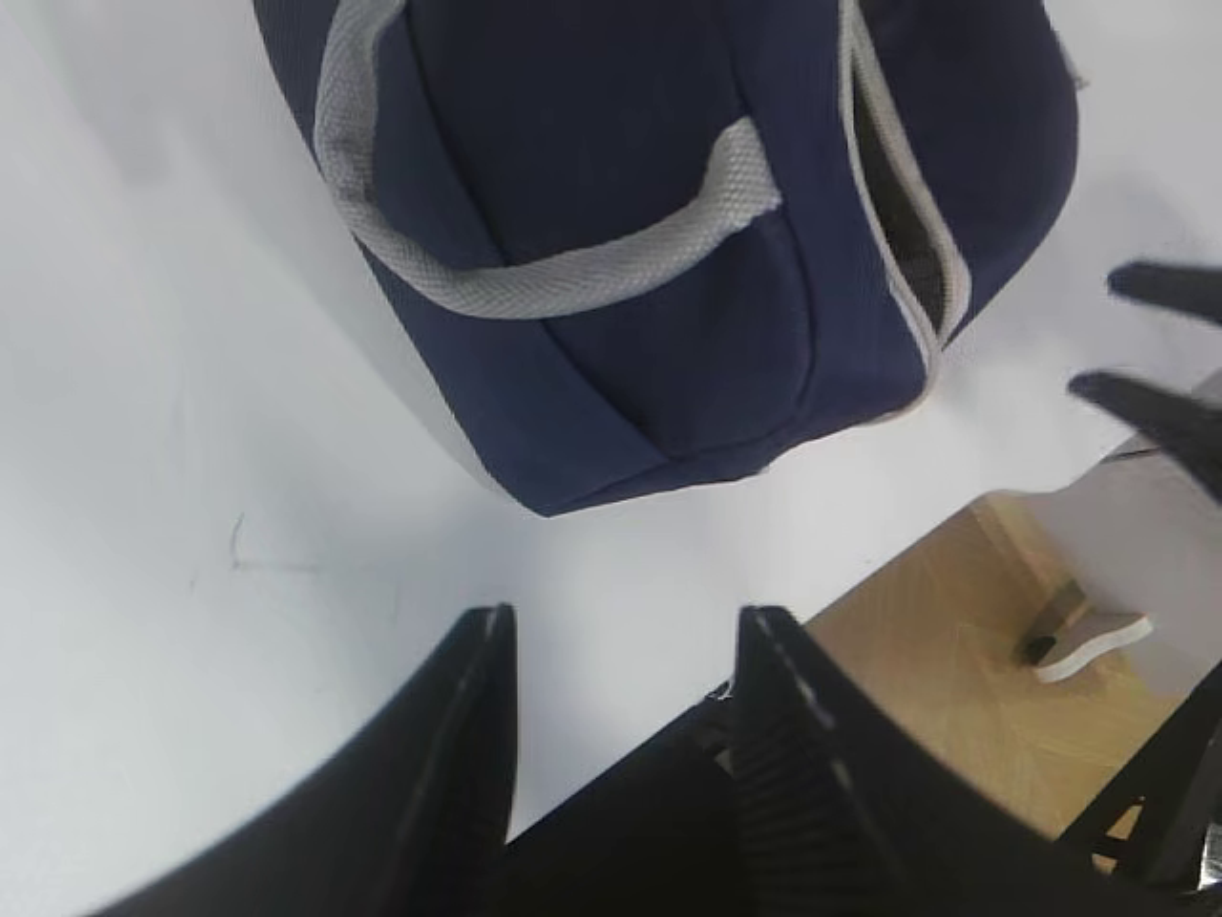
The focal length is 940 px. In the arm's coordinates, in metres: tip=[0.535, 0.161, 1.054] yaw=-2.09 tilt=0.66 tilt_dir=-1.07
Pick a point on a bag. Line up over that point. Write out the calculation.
Bag: at (680, 239)
Spot straight below the gripper: (355, 620)
Offset right in the picture ≈ 0.042 m
Offset up in the picture ≈ 0.091 m
Picture right, in the arm's axes = (cos(yaw), sin(yaw)) = (cos(-2.09), sin(-2.09)) = (-0.496, -0.868)
Picture up, in the arm's axes = (-sin(yaw), cos(yaw)) = (0.868, -0.496)
Move = offset right × picture right + offset up × picture up = 0.042 × (-0.496, -0.868) + 0.091 × (0.868, -0.496) = (0.058, -0.082) m
Goal = tip + move = (0.535, 0.161) + (0.058, -0.082) = (0.593, 0.079) m
Length of the move = √(0.058² + (-0.082)²) = 0.100 m
Lined up to begin with (within 0.02 m)? 0.100 ≥ 0.02, so no
